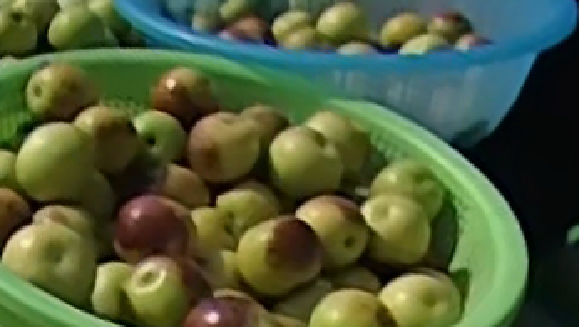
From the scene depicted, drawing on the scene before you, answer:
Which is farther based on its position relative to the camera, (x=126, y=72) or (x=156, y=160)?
(x=126, y=72)

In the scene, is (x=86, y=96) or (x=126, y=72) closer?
(x=86, y=96)

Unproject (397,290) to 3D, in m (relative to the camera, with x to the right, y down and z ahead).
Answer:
(0.045, 0.053, 0.515)

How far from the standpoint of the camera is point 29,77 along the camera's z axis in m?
0.64

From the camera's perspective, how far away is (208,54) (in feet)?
2.33

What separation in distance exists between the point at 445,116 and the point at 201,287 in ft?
1.14

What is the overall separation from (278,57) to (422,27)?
0.713 ft

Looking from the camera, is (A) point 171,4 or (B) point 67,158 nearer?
(B) point 67,158

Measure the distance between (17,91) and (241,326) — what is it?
234mm

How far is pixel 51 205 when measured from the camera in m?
0.55

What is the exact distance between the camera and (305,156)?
2.046 feet

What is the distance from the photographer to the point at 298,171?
63.0cm

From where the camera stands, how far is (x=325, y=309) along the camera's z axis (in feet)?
1.62

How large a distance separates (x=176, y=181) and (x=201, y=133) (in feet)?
0.09

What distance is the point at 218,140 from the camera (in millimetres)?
614

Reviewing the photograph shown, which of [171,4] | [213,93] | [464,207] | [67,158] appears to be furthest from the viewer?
[171,4]

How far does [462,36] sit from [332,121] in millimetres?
271

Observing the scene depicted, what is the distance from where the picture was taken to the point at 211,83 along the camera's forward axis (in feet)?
2.28

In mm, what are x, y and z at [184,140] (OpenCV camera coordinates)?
(-54, -12, 634)

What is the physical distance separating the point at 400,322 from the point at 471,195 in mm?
130

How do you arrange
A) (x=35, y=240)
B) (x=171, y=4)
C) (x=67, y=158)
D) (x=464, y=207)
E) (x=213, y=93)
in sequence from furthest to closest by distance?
(x=171, y=4) → (x=213, y=93) → (x=464, y=207) → (x=67, y=158) → (x=35, y=240)

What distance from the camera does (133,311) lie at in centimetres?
49.3

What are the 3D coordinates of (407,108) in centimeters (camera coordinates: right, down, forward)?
(7.8, -3.6, 82.4)
